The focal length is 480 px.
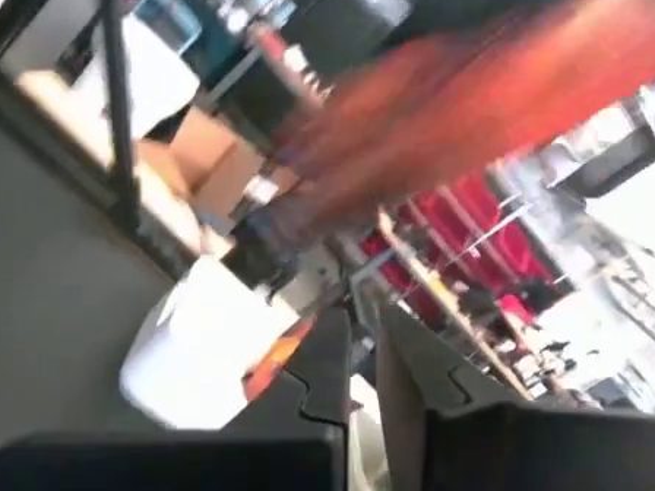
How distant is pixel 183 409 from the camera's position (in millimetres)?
382

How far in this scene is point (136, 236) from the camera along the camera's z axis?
51.6 cm

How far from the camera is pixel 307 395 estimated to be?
0.07 meters

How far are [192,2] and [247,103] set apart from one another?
1.24 meters

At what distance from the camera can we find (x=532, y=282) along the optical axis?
3.75 m

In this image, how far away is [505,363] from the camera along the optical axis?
3.45 metres

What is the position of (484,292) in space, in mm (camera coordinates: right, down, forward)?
(1156, 352, 3578)

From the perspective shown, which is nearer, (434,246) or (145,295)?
(145,295)

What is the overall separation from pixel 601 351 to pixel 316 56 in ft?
9.73

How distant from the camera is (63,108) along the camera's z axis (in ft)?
1.82

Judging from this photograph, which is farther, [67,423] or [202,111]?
[202,111]

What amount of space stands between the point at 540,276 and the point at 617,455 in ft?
13.30

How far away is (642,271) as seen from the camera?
3.63 metres

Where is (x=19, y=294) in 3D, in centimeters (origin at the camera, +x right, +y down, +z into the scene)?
(-24.3, 3.9, 35.4)

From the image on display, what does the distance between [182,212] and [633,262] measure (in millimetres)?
3887

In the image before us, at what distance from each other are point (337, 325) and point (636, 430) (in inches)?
2.36

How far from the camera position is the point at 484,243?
12.170 ft

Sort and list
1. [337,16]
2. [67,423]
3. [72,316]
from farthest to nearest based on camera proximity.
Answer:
[337,16] → [72,316] → [67,423]

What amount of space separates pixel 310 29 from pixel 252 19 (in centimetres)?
118.0

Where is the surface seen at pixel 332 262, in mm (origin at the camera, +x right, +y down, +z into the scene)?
(34, 136, 3844)

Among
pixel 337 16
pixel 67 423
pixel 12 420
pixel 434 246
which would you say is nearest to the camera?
pixel 12 420

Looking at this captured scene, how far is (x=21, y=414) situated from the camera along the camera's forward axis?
0.30 metres
